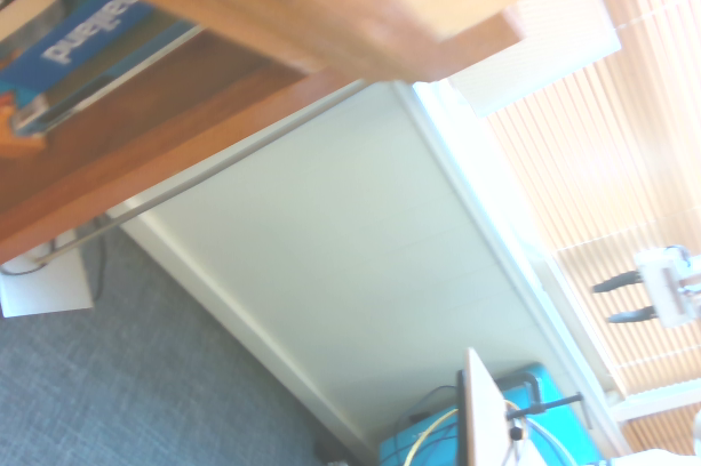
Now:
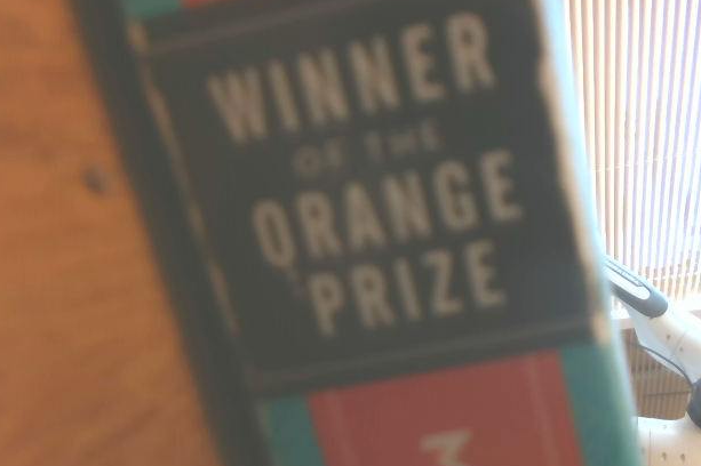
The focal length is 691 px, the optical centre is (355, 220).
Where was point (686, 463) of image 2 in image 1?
out of view
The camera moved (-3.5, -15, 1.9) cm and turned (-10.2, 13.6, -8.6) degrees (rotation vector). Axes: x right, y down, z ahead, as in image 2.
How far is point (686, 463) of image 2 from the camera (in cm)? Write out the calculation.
Same point in image 1: out of view, so can't triangulate
Depth by eye ≈ 124.5 cm
